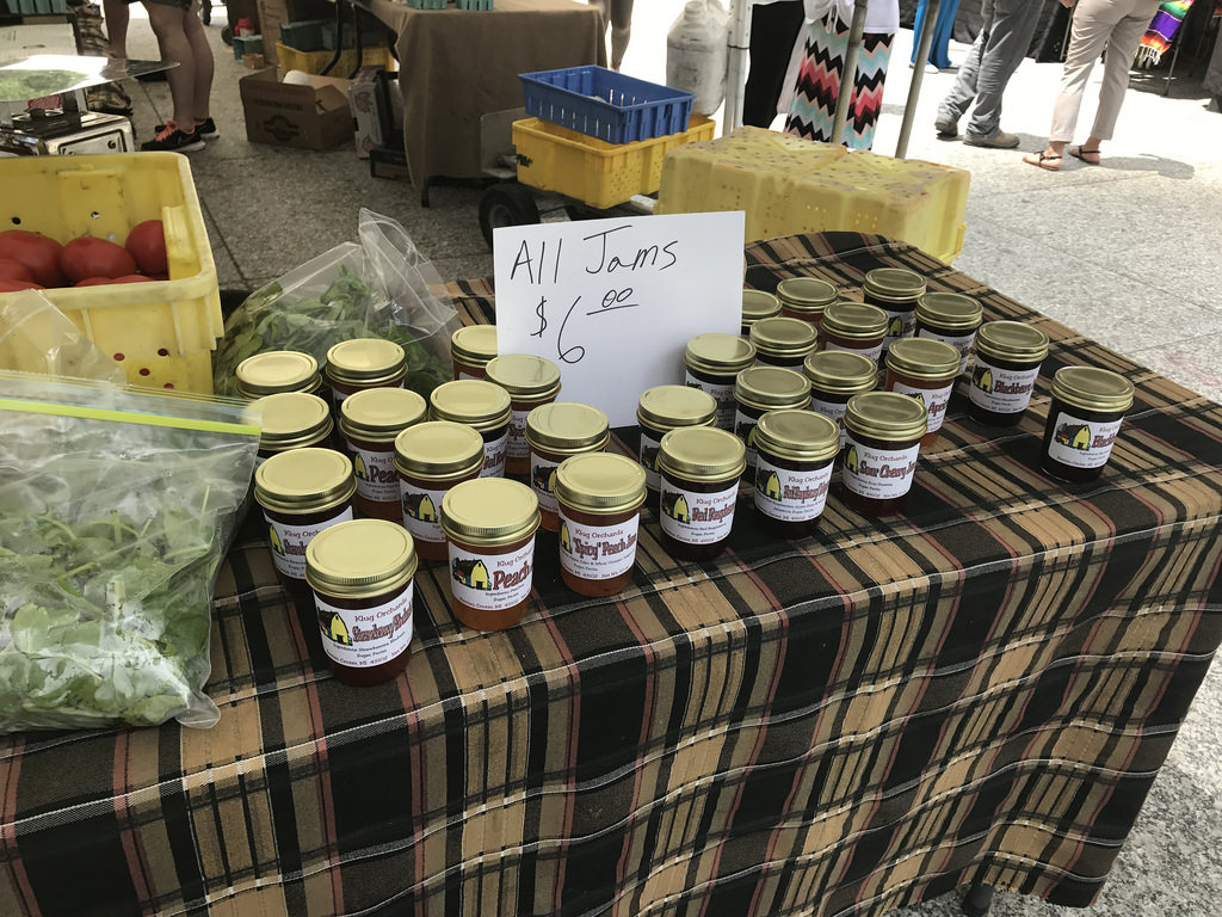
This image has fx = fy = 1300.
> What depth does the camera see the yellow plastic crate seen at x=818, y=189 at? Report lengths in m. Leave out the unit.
2.46
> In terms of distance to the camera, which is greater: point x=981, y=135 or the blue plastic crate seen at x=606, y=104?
point x=981, y=135
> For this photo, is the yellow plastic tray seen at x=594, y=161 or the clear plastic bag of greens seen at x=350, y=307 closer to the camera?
clear plastic bag of greens
